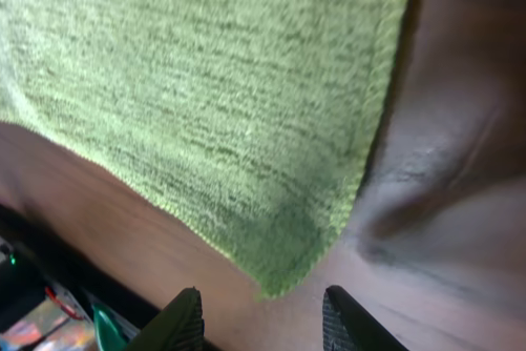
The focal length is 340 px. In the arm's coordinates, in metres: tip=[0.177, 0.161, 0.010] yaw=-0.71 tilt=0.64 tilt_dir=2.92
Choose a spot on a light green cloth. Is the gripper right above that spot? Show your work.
Light green cloth: at (213, 95)
Going straight down, the gripper lands at: (295, 261)
Error right in the image ≈ -0.033 m
Error up in the image ≈ 0.046 m
Image right, in the arm's axes = (cos(yaw), sin(yaw)) = (cos(-0.71), sin(-0.71)) = (0.758, -0.652)
Image up, in the arm's axes = (-sin(yaw), cos(yaw)) = (0.652, 0.758)
Move = error right * image right + error up * image up = -0.033 * (0.758, -0.652) + 0.046 * (0.652, 0.758) = (0.005, 0.056) m
New position = tip + move = (0.177, 0.161) + (0.005, 0.056) = (0.182, 0.217) m
Distance to move = sqrt(0.005^2 + 0.056^2) = 0.056 m
Lined up (within 0.02 m)? 0.056 >= 0.02, so no
